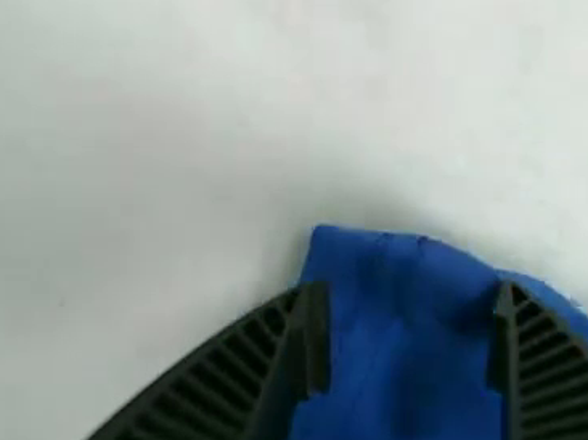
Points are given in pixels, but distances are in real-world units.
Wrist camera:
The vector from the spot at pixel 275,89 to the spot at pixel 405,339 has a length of 5.3 cm.
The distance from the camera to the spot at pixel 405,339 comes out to 13.7 cm.
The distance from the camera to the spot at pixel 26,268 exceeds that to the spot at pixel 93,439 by 5.3 cm.
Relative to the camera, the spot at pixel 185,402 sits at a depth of 10.1 cm.
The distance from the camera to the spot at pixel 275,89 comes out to 13.0 cm.
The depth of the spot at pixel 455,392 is 13.8 cm.
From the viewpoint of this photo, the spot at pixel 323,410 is 14.2 cm away.
